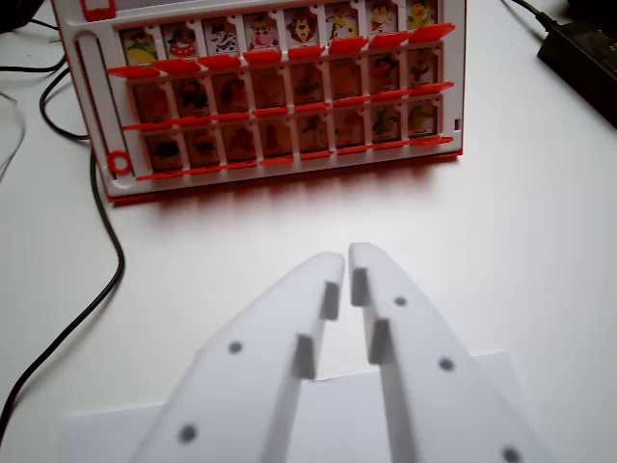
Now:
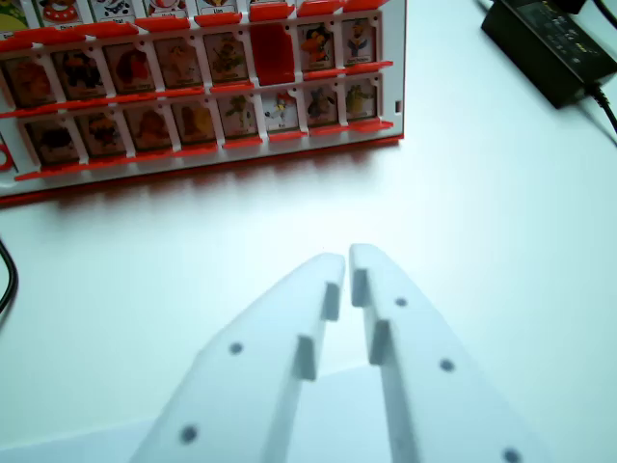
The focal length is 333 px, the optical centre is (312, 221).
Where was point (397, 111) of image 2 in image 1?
[456, 128]
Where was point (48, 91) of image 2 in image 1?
[166, 110]
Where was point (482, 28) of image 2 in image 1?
[538, 56]
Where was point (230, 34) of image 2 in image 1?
[312, 64]
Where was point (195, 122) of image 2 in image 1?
[276, 138]
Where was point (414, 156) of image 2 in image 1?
[472, 170]
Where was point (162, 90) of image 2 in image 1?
[253, 110]
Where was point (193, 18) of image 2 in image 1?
[284, 52]
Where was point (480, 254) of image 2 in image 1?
[541, 262]
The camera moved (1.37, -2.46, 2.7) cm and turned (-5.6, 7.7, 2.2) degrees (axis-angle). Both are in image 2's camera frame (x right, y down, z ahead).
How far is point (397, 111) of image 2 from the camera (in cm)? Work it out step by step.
Match in image 1: (456, 128)
Lens distortion: small
Corrected for the turn = (456, 128) rotated by (5.6, -7.7, -2.2) degrees = (405, 93)
Shift in y = 93 − 111 = -18 px
Pixels from centre = 93 − 221 = -128 px
Depth = (focal length × move down − pixels from centre × move ahead) / shift = (333 × (-2.46) − (-128) × 2.7) / (-18) = (-819.18 − (-345.6)) / (-18) = -473.58 / (-18) = 26.3 cm
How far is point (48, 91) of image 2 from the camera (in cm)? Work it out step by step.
Match in image 1: (166, 110)
Lens distortion: small
Corrected for the turn = (166, 110) rotated by (5.6, -7.7, -2.2) degrees = (96, 70)
Shift in x = 96 − 48 = 48 px
Pixels from centre = 96 − 312 = -216 px
Depth = (focal length × move right − pixels from centre × move ahead) / shift = (333 × 1.37 − (-216) × 2.7) / 48 = (456.21 − (-583.2)) / 48 = 1039.41 / 48 = 21.7 cm
